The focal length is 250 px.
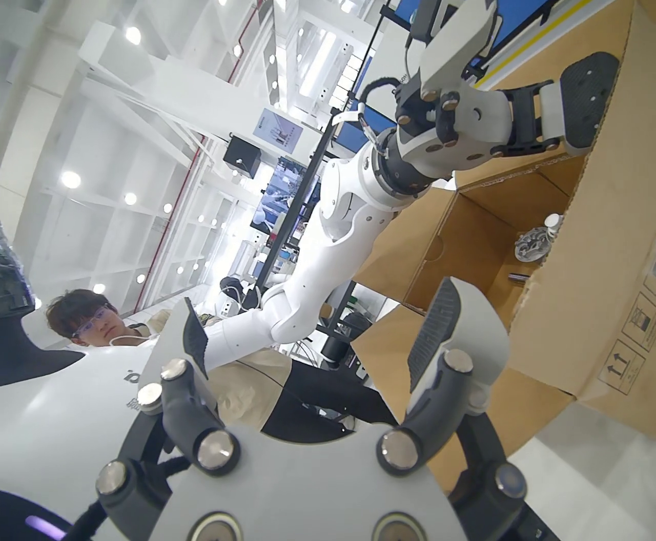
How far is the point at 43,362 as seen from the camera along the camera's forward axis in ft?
0.927

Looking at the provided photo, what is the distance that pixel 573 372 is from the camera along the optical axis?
0.168m

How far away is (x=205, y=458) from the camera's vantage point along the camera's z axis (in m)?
0.054

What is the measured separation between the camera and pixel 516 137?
0.536 ft

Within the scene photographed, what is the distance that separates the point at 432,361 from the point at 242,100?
4212 mm

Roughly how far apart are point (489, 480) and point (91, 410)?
340mm

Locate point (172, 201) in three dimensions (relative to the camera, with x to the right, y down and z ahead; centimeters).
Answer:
(-285.7, -146.5, 485.5)

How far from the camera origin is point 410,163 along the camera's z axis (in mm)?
193

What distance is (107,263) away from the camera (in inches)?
159.35

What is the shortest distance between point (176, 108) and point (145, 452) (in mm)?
4414

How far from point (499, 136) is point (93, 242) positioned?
194.71 inches

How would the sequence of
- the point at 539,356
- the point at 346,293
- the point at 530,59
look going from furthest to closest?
the point at 346,293, the point at 530,59, the point at 539,356

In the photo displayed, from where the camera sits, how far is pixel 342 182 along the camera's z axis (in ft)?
0.924

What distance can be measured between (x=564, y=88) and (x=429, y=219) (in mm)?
330

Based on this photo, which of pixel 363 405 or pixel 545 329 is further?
pixel 363 405

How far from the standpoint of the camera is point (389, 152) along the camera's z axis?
0.213 m

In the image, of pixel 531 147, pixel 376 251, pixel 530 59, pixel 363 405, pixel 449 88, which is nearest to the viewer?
pixel 449 88

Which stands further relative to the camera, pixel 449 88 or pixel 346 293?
pixel 346 293

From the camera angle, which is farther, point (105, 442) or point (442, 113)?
point (105, 442)

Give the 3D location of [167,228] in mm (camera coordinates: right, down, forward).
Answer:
(-2971, -925, 4884)

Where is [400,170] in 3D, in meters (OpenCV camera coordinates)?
(0.074, -0.093, 0.214)

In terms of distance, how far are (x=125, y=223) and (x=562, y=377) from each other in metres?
5.263

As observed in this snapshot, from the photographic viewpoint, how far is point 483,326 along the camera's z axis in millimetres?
77
